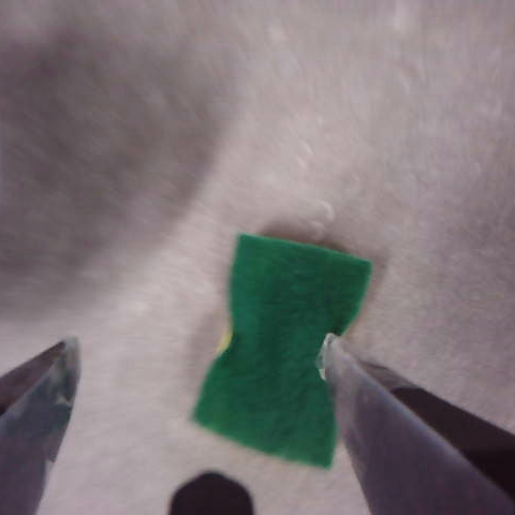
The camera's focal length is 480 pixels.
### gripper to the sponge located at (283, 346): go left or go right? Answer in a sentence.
For alignment with the sponge located at (283, 346), the direction of travel is right.

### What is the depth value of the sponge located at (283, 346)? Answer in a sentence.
The sponge located at (283, 346) appears at a camera distance of 23.3 centimetres.

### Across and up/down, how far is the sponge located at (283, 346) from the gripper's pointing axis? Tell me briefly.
Move 3.9 centimetres right and 5.2 centimetres down.

